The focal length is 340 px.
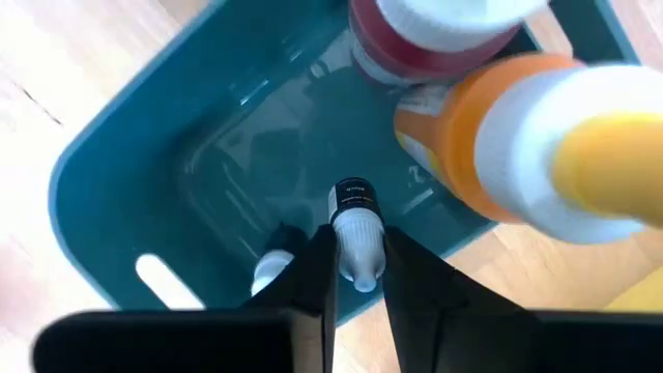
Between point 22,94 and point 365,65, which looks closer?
point 365,65

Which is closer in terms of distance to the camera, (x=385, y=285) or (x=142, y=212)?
(x=385, y=285)

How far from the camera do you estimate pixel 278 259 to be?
0.421 feet

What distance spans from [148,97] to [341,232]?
2.68 inches

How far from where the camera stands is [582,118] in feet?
0.151

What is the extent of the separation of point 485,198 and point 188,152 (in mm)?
124

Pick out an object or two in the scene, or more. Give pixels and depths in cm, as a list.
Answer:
- small white-capped bottle [355, 230]: 10.2 cm
- teal tray [125, 177]: 11.7 cm
- red squeeze bottle [435, 37]: 5.4 cm

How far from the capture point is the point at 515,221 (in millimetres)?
69

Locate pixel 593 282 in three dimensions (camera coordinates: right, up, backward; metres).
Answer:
(0.124, -0.046, -0.157)

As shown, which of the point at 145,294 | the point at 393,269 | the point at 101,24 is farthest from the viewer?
the point at 101,24

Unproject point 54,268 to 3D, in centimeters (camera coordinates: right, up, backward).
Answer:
(-14.4, -4.4, -17.4)

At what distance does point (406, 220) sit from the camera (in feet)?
0.479

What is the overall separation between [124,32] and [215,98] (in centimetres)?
5.8

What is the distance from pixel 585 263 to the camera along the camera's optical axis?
0.509 ft

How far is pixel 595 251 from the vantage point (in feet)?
0.504

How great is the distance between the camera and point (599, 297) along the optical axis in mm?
159

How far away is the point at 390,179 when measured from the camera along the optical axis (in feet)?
0.488

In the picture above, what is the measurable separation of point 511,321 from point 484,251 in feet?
0.412
